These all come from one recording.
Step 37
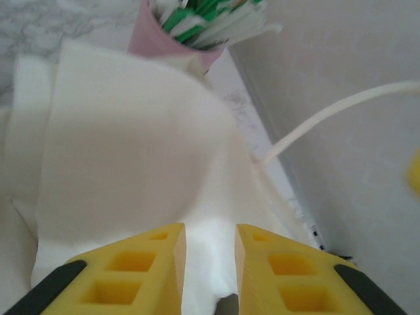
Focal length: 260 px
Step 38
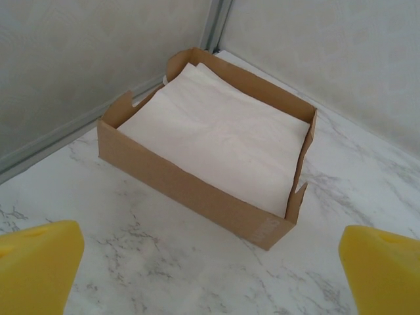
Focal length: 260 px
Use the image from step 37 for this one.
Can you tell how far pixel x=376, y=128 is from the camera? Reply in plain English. Seen from the camera, pixel x=376, y=128 lies at a depth of 0.40 m.
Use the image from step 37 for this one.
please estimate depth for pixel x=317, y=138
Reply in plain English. From the lens, pixel x=317, y=138 is about 0.49 m away.
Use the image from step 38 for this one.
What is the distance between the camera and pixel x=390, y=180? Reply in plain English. Seen from the camera, pixel x=390, y=180 lies at a depth of 0.40 m.
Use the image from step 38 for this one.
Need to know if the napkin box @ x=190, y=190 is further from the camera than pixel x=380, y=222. no
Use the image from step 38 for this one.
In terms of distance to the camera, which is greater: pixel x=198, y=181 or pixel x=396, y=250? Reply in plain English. Checking pixel x=198, y=181 against pixel x=396, y=250, the farther from the camera turns out to be pixel x=198, y=181.
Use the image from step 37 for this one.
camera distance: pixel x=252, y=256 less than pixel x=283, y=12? yes
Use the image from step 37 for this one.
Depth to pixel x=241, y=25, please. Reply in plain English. From the look of it, pixel x=241, y=25 is 0.24 m from the camera.
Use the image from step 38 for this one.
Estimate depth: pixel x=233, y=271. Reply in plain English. The distance from the camera to pixel x=233, y=271 is 0.24 m.
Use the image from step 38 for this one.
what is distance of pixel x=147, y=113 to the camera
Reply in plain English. From the lens, pixel x=147, y=113 is about 0.30 m away.
